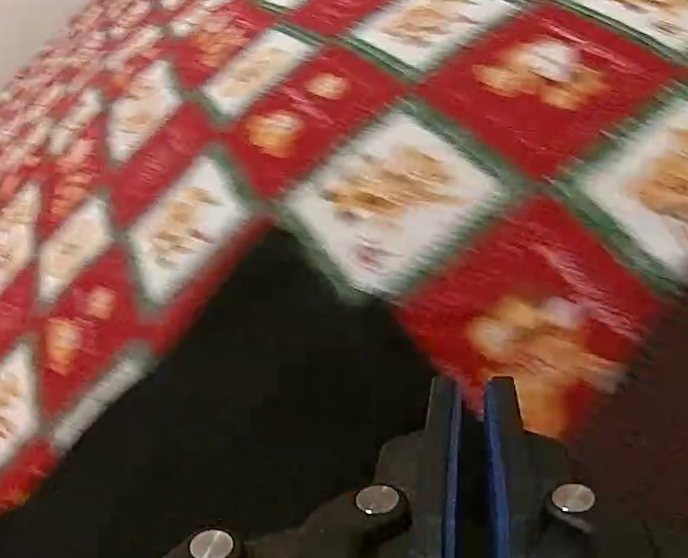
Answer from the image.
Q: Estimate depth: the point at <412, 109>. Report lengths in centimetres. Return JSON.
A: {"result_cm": 25}
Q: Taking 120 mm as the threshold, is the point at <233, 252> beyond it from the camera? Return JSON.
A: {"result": true}
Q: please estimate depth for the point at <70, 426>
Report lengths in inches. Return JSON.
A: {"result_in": 9}
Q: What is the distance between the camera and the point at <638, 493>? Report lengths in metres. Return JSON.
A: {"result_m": 0.12}
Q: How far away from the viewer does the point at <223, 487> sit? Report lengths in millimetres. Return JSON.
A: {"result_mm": 189}
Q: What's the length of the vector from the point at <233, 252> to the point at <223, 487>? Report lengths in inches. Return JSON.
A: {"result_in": 4}
